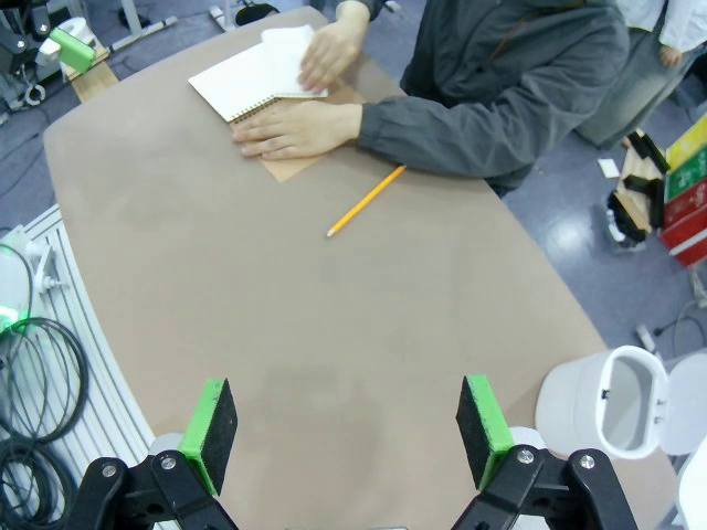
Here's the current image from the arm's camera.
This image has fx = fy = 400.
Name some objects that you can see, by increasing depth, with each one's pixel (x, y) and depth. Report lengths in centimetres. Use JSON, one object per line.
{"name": "green box", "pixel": [74, 52], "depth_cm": 18.1}
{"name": "white plastic container", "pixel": [622, 402], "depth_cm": 44.9}
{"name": "brown paper sheet", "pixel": [340, 94], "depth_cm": 62.9}
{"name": "red box", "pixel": [684, 232], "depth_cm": 160.2}

